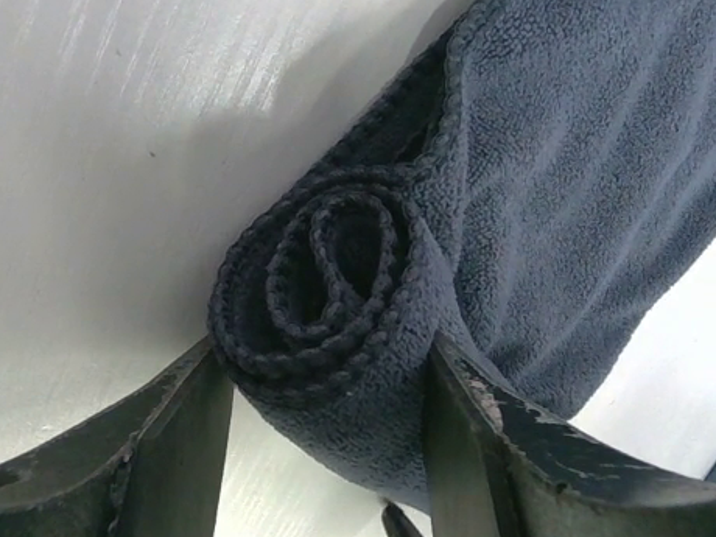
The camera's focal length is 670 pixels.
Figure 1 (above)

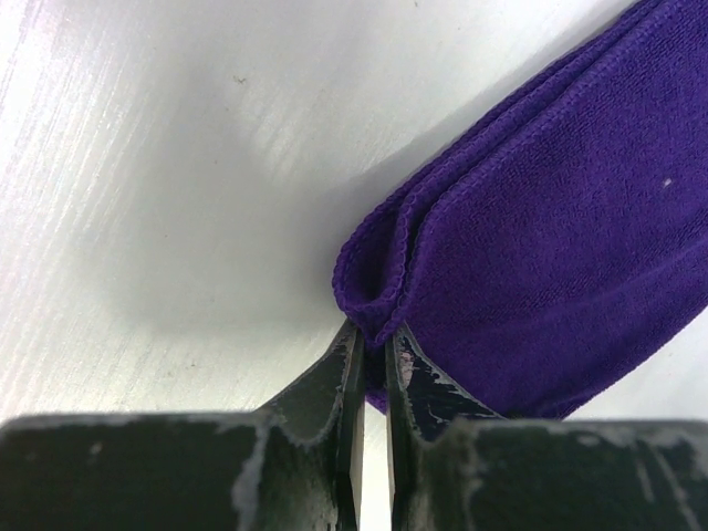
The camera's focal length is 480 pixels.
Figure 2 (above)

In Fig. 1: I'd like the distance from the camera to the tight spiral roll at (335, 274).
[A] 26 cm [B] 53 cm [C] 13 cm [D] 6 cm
C
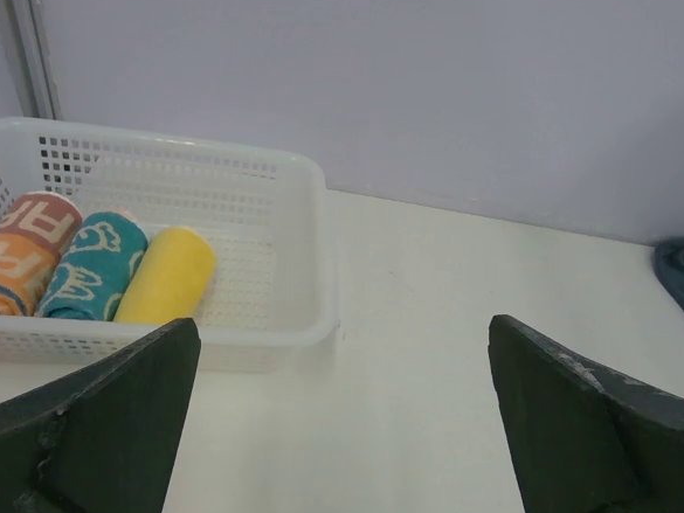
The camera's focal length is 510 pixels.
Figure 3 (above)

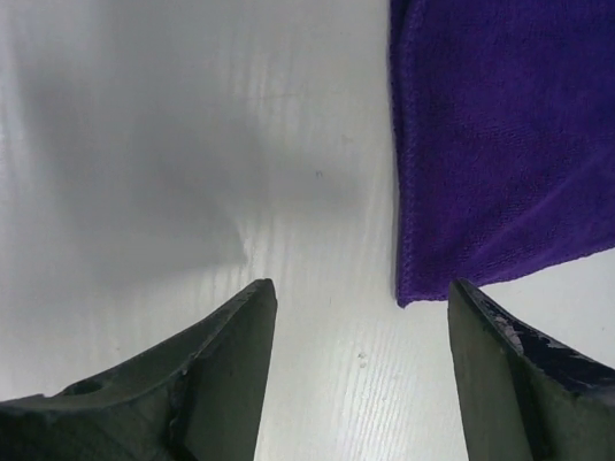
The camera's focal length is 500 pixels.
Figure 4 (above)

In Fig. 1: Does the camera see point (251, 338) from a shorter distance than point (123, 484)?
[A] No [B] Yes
A
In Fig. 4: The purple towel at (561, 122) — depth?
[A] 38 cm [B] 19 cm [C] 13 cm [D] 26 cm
B
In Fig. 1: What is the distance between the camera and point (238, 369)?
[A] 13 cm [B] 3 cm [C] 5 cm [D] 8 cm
A
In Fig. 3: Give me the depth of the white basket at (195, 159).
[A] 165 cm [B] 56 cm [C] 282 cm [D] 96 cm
B
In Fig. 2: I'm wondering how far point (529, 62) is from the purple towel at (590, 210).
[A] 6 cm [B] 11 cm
A
